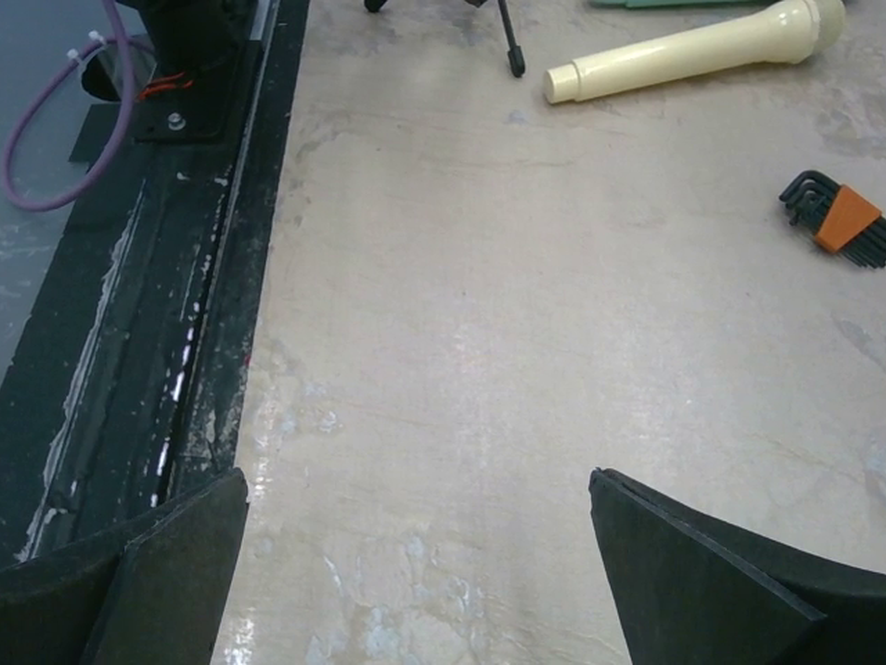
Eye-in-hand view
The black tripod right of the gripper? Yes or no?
yes

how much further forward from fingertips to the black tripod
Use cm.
43.3cm

